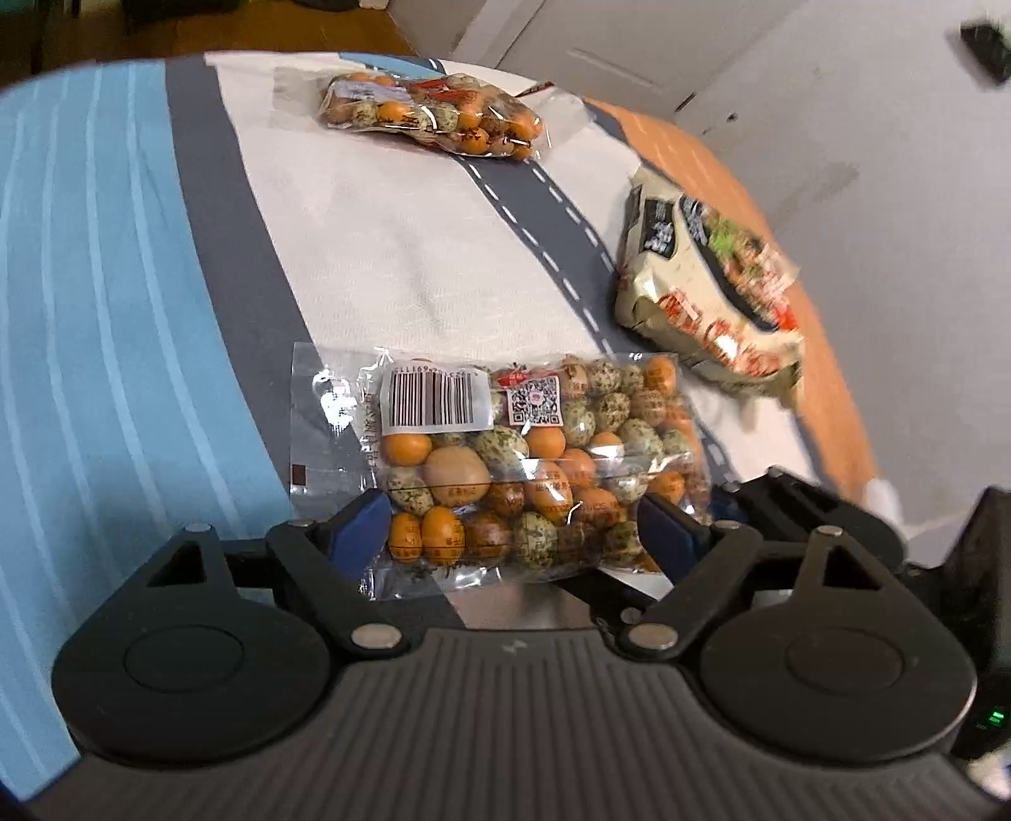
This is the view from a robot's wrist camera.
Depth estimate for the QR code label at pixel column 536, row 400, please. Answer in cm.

17.1 cm

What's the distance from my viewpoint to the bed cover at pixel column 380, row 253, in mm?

197 mm

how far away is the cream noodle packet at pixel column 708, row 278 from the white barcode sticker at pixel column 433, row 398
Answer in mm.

187 mm

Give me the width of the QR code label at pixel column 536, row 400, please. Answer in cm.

2.1 cm

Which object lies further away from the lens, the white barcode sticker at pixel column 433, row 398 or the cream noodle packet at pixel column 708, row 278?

The cream noodle packet

